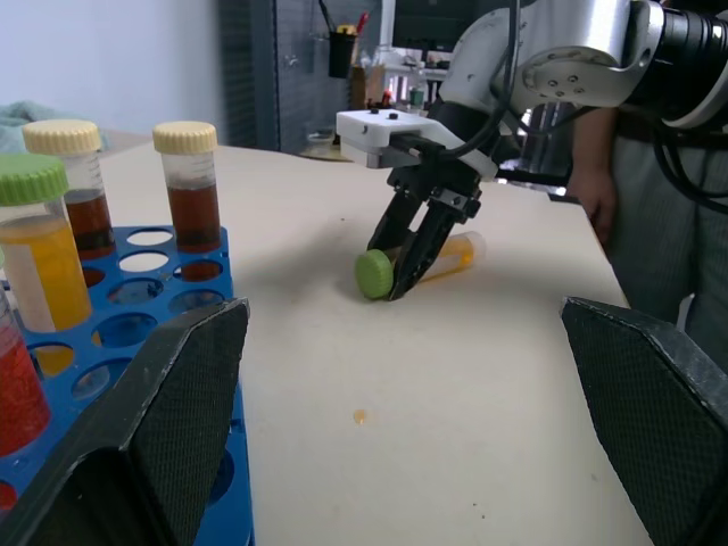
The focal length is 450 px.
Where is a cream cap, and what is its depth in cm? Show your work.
Position in the image: (175, 137)
Edges: (154, 138), (216, 138)
Size in the image = 216 − 154 = 62 px
True size ≈ 3.3 cm
Distance = focal length × true size ÷ size in the image = 450 × 3.3 ÷ 62 = 24.0 cm
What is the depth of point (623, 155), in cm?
78.8
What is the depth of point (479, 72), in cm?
28.9
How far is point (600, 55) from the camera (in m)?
0.25
